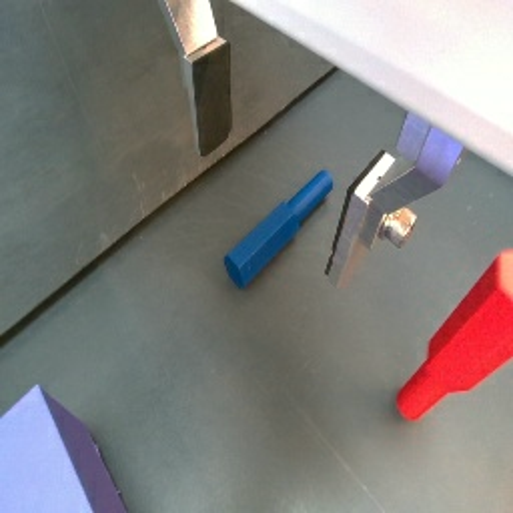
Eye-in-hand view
Query: Drawing a vertical line through the red peg at [475, 339], how many of the slim blue peg at [281, 227] and the red peg at [475, 339] lie strictly to its right in the picture: none or one?
Result: None
Query: Setting something down next to the red peg at [475, 339] but not between the slim blue peg at [281, 227] and the red peg at [475, 339], which side of the red peg at [475, 339] should it go, left or right?
Result: Right
Query: Were both items moved onto the same ray from the camera without changing their distances, which would be the occluded one, the slim blue peg at [281, 227] or the red peg at [475, 339]?
Result: The slim blue peg
